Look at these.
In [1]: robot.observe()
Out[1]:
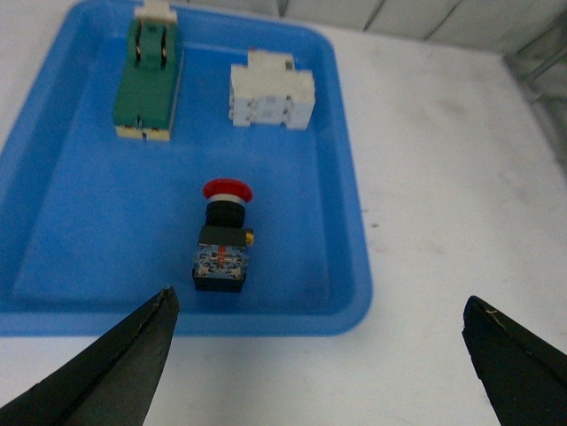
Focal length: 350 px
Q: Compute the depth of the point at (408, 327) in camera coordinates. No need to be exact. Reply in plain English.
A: It's roughly 27 cm from the lens.
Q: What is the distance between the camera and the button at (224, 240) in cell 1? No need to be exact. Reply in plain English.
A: It's 24 cm away.
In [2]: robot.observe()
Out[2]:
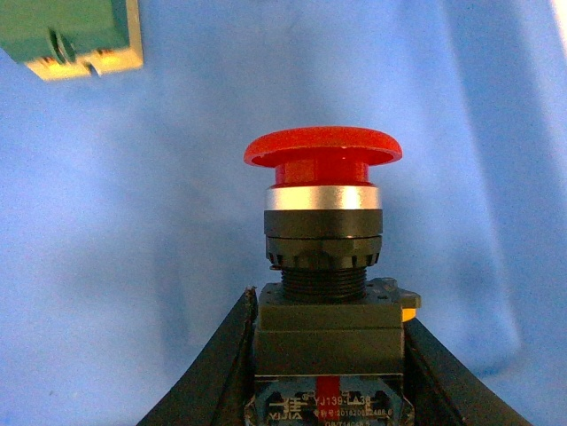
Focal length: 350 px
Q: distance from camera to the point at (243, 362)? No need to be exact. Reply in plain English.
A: I'd say 7 cm.
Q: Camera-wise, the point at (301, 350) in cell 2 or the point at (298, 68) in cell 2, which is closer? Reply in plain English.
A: It looks like the point at (301, 350) in cell 2 is nearer.
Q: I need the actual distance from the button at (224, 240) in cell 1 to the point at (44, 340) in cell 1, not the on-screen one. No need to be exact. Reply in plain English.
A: Estimated: 13 cm.
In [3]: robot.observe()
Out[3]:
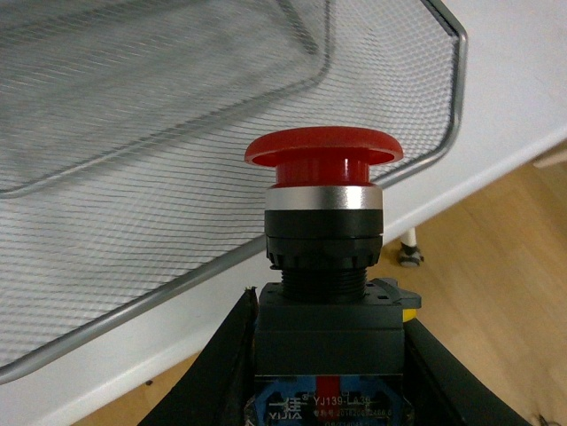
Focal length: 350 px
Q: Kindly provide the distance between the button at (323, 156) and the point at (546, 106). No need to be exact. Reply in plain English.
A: Just about 35 cm.
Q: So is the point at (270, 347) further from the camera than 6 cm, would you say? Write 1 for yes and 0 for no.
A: 1
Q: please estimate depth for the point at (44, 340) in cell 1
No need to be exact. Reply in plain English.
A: Roughly 22 cm from the viewpoint.
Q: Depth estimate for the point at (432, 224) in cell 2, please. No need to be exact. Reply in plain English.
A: Somewhere near 14 cm.
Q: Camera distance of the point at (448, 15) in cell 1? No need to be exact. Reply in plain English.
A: Maybe 44 cm.
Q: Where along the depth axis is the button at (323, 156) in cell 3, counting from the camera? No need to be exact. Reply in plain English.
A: It's 8 cm away.
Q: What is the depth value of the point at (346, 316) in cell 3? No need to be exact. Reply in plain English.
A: Depth: 8 cm.
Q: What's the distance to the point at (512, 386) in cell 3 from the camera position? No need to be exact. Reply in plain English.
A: Estimated at 93 cm.
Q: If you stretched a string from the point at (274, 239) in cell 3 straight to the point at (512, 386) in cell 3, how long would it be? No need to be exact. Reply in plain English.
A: They're about 113 cm apart.
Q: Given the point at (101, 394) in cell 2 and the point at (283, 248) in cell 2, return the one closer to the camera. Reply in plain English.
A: Pretty sure it's the point at (283, 248) in cell 2.
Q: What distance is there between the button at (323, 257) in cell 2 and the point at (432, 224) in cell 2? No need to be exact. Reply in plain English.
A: Best guess: 9 cm.
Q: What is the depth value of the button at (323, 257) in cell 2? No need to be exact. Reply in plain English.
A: Looks like 8 cm.
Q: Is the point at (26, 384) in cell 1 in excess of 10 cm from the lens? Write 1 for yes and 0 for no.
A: 1
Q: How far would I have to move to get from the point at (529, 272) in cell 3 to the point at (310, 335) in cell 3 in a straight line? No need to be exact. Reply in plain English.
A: It comes to 124 cm.
